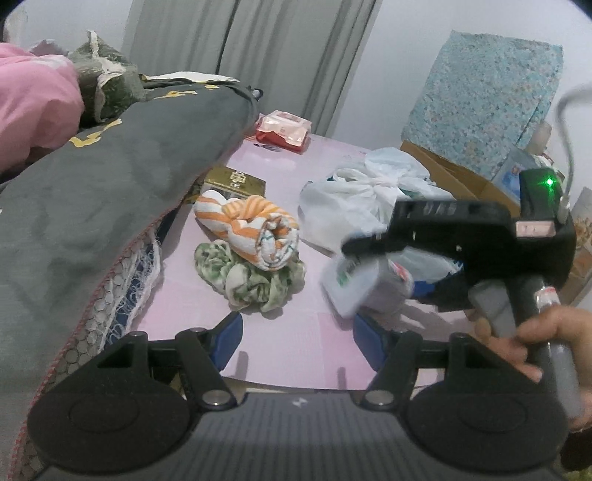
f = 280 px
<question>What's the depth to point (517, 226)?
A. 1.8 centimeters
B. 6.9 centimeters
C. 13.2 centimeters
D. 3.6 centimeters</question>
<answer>C.</answer>
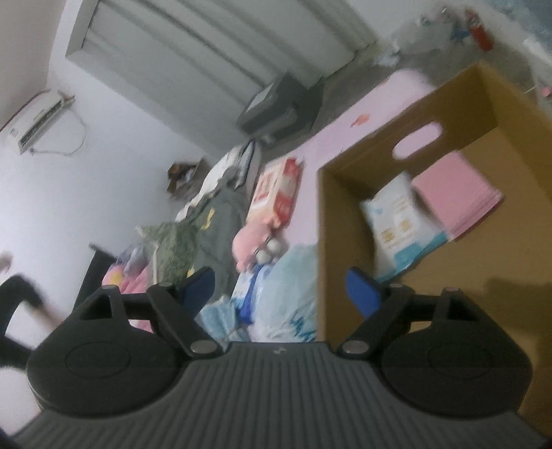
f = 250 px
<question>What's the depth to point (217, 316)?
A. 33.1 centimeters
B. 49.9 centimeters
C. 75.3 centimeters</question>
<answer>B.</answer>
